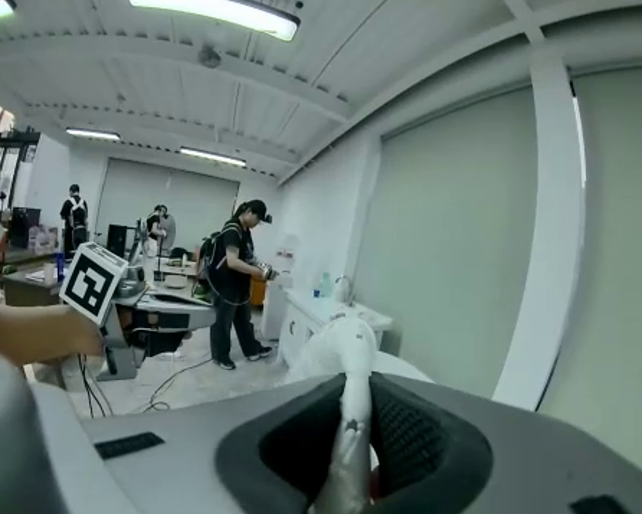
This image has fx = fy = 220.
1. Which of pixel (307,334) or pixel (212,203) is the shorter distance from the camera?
pixel (307,334)
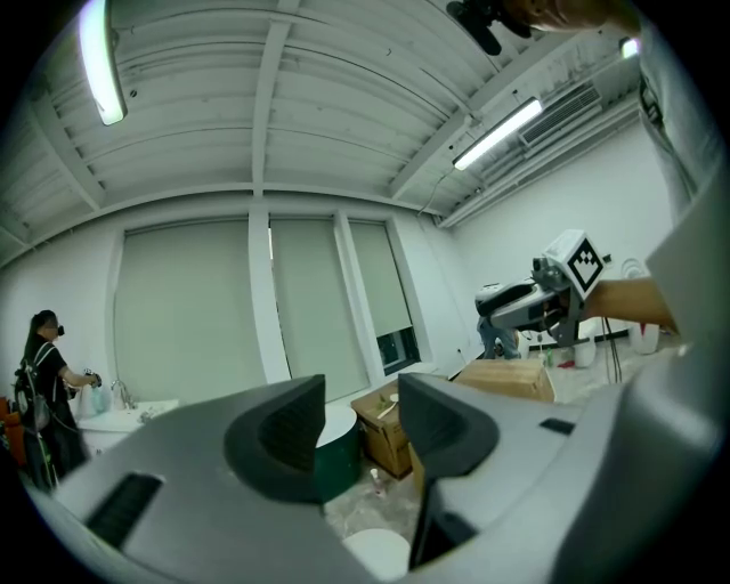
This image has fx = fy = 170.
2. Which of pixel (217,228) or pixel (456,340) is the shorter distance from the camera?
pixel (217,228)
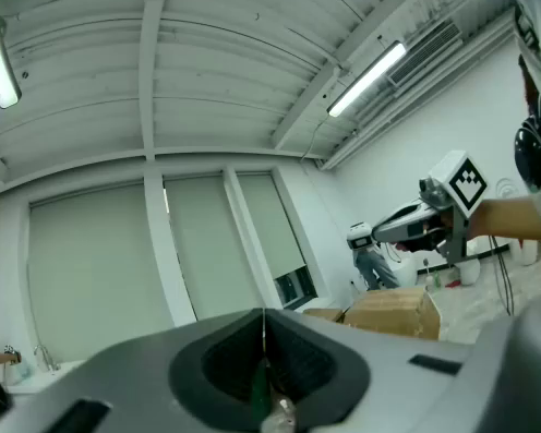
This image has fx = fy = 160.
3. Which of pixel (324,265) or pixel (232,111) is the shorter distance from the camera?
pixel (232,111)
